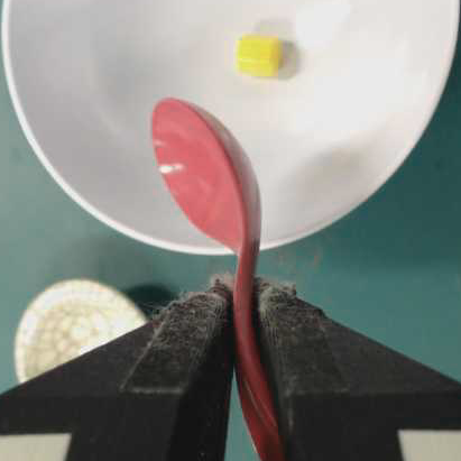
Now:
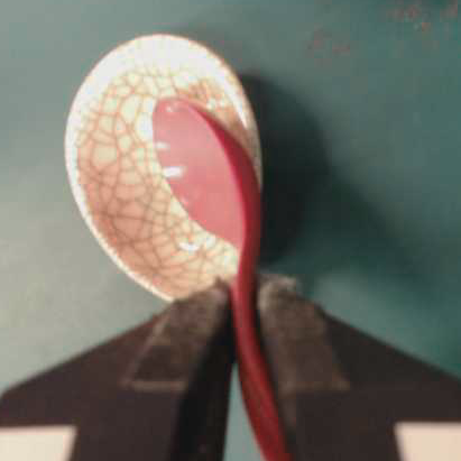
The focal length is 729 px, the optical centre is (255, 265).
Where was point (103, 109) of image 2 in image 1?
[44, 327]
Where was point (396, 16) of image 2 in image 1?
[272, 259]
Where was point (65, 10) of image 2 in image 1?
[4, 201]
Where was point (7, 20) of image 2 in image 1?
out of view
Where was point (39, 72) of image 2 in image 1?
out of view
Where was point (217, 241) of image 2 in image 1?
hidden
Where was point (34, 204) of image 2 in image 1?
out of view
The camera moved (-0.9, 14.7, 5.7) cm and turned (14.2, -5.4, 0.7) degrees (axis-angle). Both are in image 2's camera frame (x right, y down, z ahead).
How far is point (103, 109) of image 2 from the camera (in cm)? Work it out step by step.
Match in image 1: (44, 327)
Lens distortion: small
Without the rotation = (44, 327) rotated by (-14.2, 5.4, -0.7) degrees = (110, 516)
Disparity in y = 516 − 109 = 407 px
Pixels from centre = 516 − 265 = 251 px
Depth = (focal length × move down − pixels from centre × move ahead) / disparity = (729 × 14.7 − 251 × 5.7) / 407 = (10716.3 − 1430.7) / 407 = 9285.6 / 407 = 22.8 cm
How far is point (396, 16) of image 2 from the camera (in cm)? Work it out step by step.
Match in image 1: (272, 259)
Lens distortion: small
Without the rotation = (272, 259) rotated by (-14.2, 5.4, -0.7) degrees = (344, 443)
Disparity in y = 443 − 16 = 427 px
Pixels from centre = 443 − 265 = 178 px
Depth = (focal length × move down − pixels from centre × move ahead) / disparity = (729 × 14.7 − 178 × 5.7) / 427 = (10716.3 − 1014.6) / 427 = 9701.7 / 427 = 22.7 cm
